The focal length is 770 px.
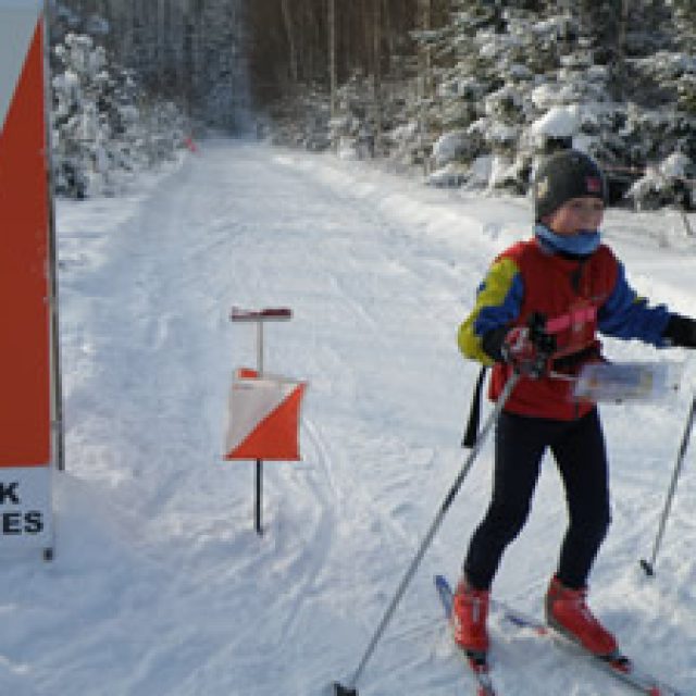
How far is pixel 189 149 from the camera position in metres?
42.6

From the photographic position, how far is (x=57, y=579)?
11.0 feet

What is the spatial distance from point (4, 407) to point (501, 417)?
2.07m

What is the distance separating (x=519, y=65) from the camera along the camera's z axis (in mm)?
14914

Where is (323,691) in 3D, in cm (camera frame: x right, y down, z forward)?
(-9, 128, 288)

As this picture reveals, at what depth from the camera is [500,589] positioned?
3.57m

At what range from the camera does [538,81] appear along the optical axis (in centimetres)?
1482

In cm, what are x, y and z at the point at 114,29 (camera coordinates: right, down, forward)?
(-1940, -2645, 6397)

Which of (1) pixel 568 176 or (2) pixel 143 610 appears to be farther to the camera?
(2) pixel 143 610

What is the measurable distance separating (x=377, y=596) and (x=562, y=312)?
1.60m

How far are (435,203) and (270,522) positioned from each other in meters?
12.5

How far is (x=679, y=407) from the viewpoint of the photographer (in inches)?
224

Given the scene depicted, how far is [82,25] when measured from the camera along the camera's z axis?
1681 inches

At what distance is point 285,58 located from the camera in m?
49.0

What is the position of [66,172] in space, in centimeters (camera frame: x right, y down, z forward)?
(-614, -384, 1680)

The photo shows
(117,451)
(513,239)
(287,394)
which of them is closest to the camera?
(287,394)

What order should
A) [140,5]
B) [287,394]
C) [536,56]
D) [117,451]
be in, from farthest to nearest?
1. [140,5]
2. [536,56]
3. [117,451]
4. [287,394]

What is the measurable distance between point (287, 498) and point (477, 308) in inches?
83.8

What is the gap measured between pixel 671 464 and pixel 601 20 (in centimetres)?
1230

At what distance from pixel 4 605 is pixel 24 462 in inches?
23.1

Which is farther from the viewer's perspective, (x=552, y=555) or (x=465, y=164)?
(x=465, y=164)

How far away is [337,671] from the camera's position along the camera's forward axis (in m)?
2.99
